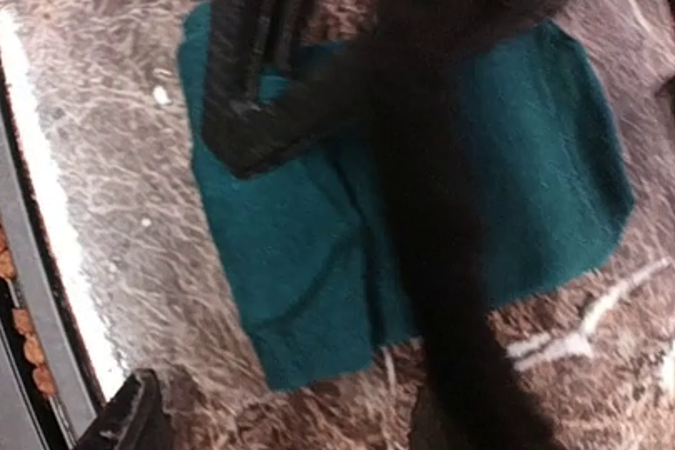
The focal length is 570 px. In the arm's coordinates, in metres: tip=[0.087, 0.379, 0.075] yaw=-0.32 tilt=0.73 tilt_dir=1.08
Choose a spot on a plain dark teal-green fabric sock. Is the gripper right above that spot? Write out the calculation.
Plain dark teal-green fabric sock: at (297, 232)
Where the gripper would land: (266, 361)
Offset right in the picture ≈ 0.006 m
Offset up in the picture ≈ 0.028 m
Picture right, in the arm's axes = (cos(yaw), sin(yaw)) = (cos(-0.32), sin(-0.32)) = (0.949, -0.315)
Picture up, in the arm's axes = (-sin(yaw), cos(yaw)) = (0.315, 0.949)
Move = offset right × picture right + offset up × picture up = 0.006 × (0.949, -0.315) + 0.028 × (0.315, 0.949) = (0.015, 0.025) m
Goal = tip + move = (0.087, 0.379) + (0.015, 0.025) = (0.102, 0.404) m
Distance to move = √(0.015² + 0.025²) = 0.029 m
Lined up (within 0.02 m)? 0.029 ≥ 0.02, so no
